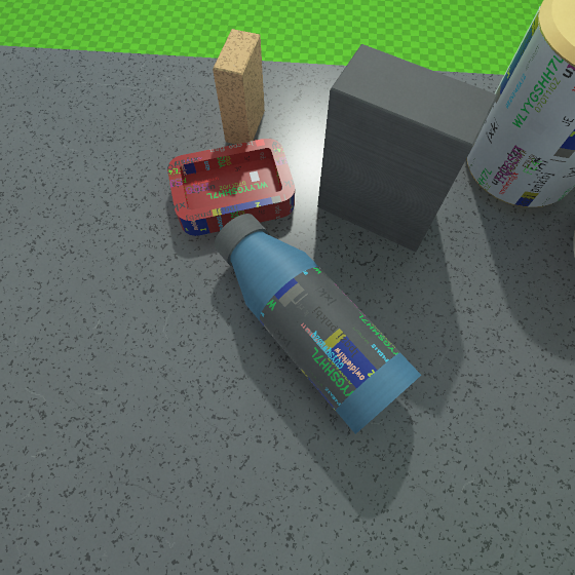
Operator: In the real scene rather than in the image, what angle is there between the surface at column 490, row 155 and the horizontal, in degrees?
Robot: 90°
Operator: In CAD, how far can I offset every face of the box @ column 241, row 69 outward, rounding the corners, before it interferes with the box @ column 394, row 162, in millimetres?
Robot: 65 millimeters
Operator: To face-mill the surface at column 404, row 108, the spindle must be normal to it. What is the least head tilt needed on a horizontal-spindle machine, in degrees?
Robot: 90°
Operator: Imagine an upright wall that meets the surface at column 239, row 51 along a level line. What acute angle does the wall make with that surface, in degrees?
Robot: 90°
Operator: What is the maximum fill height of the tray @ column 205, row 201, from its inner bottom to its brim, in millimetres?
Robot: 11 millimeters
